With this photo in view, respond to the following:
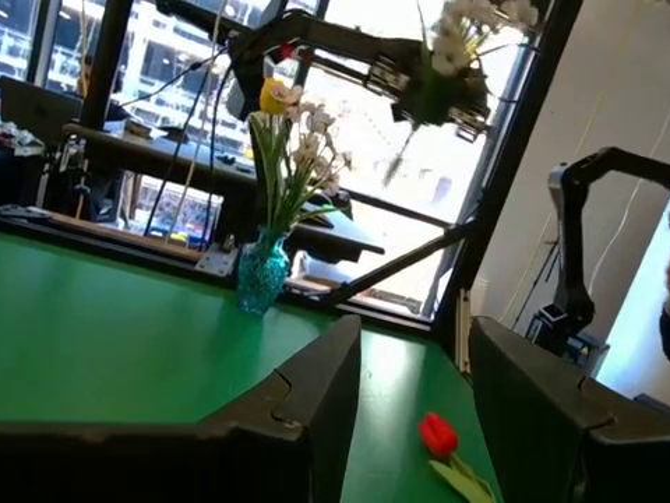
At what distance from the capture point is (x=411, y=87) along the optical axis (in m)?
0.63

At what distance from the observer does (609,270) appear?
3.27 m

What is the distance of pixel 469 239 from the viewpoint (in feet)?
2.66

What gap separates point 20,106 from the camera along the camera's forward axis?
2332 millimetres

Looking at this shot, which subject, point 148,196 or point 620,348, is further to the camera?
point 620,348

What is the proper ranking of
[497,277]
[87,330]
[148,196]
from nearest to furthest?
[87,330] < [148,196] < [497,277]

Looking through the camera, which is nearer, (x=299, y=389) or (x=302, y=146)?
(x=299, y=389)

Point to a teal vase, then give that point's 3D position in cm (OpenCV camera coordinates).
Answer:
[261, 273], at (-11.4, 3.5, 73.1)

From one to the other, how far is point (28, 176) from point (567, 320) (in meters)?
2.20

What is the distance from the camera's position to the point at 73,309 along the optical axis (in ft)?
1.86

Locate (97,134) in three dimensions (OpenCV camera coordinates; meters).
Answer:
(-0.550, -0.271, 1.105)

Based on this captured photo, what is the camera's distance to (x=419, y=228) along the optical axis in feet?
11.30

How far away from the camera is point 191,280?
785 millimetres

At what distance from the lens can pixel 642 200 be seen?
3.16 m

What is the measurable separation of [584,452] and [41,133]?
2.79 m

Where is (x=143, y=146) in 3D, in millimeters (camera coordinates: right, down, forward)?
(-450, -249, 1115)

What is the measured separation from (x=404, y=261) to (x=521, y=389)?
0.75 metres

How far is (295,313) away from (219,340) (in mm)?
194
